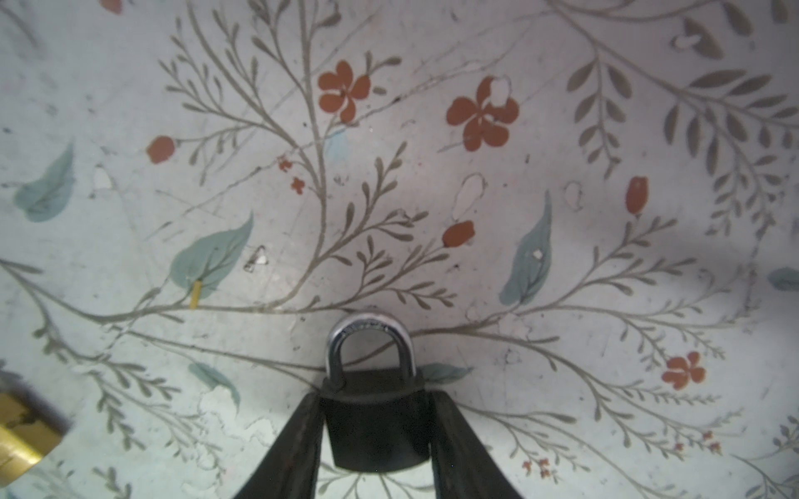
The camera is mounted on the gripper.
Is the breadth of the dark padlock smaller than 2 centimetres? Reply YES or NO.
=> NO
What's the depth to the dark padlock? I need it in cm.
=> Roughly 8.1 centimetres.
